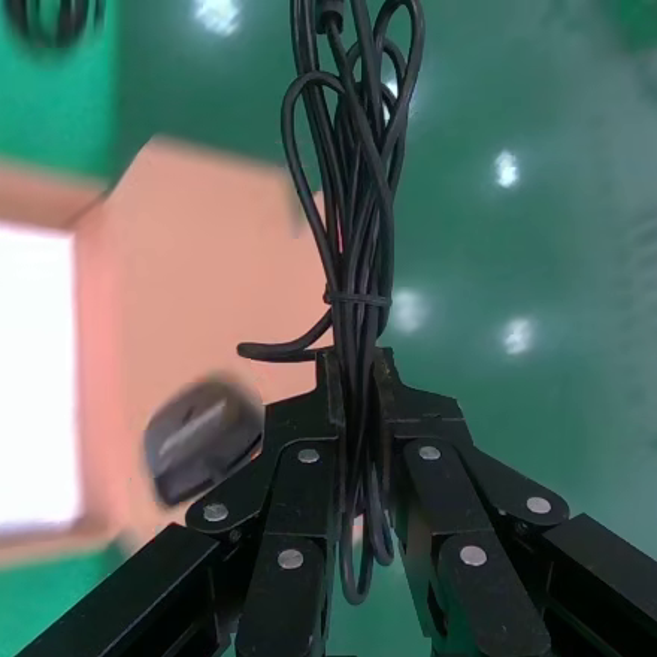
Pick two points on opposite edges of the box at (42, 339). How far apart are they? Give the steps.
Actual size ≈ 26.3 cm
Edges: (29, 560), (53, 173)
Size in pixels = sqrt((53 - 29)^2 + (560 - 173)^2) = 388 px
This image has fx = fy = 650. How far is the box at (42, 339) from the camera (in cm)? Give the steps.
Distance from the camera = focal length * actual size / size in pixels = 650 * 26.3 / 388 = 44.1 cm
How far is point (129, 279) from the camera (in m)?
0.439
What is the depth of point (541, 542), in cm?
9.4
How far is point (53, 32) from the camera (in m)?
0.473
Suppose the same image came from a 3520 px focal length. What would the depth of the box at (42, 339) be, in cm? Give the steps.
Distance from the camera = focal length * actual size / size in pixels = 3520 * 26.3 / 388 = 238.6 cm
